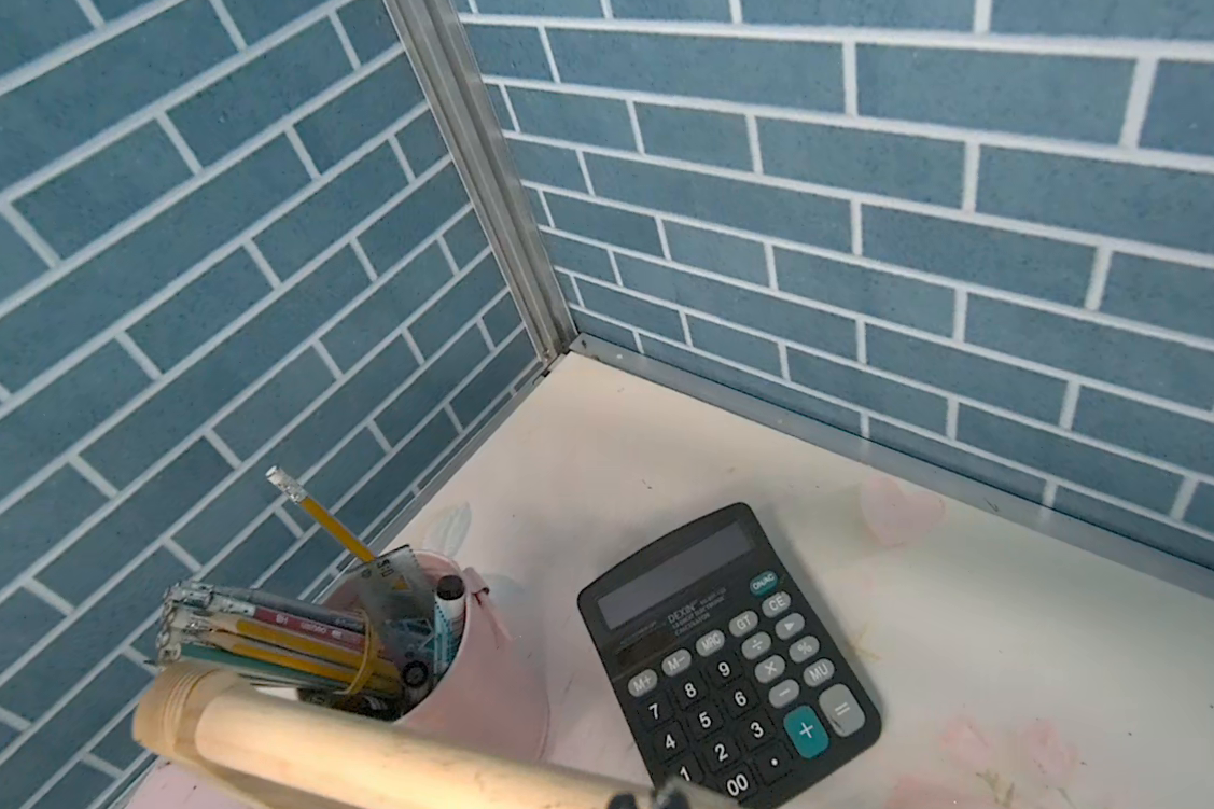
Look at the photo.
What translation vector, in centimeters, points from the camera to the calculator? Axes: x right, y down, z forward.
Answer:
(5.9, 14.3, 39.2)
